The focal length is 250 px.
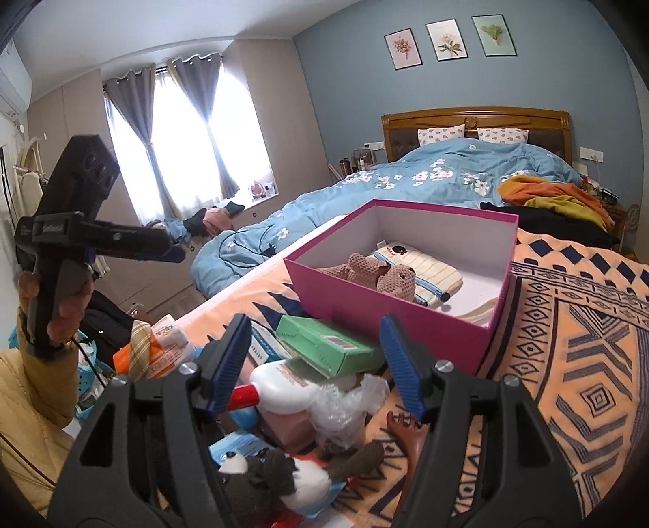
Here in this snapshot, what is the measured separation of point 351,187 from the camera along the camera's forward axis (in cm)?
148.4

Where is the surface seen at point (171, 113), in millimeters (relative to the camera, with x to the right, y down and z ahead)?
(-1472, -1451, 1953)

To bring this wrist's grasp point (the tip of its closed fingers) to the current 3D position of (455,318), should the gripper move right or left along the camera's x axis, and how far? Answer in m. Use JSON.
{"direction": "right", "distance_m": 0.120}

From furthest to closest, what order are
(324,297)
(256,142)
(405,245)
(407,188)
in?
(256,142)
(407,188)
(405,245)
(324,297)

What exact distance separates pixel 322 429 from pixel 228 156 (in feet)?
9.03

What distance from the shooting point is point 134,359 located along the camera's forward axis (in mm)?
246

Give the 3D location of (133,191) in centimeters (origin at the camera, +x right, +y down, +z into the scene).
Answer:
(-173.8, -61.1, 188.0)

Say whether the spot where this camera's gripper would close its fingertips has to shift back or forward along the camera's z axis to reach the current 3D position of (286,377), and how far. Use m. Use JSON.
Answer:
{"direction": "forward", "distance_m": 0.099}

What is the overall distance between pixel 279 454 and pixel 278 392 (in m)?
0.08

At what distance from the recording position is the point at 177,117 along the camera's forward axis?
2.01 meters

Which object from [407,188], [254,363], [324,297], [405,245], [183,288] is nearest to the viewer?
[254,363]

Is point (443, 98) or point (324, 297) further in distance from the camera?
point (443, 98)

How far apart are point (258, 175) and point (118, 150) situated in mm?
1600

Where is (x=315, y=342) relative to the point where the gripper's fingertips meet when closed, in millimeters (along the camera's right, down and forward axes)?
(0, 55, 121)

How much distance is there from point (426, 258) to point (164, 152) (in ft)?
8.38

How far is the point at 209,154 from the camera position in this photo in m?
2.34

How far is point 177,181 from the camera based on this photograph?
7.182ft

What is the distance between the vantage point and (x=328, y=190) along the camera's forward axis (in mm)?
1557

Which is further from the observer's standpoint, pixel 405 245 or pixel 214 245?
pixel 214 245

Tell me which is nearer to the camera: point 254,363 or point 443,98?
point 254,363

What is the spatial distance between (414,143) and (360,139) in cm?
72.7

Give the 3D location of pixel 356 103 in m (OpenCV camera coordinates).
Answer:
(0.454, -1.624, 2.303)

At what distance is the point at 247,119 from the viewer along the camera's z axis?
2.39 m

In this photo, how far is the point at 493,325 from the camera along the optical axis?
197 millimetres

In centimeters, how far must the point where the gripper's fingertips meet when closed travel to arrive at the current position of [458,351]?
16.3

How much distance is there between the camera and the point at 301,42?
2251 millimetres

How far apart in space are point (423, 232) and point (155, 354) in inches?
19.58
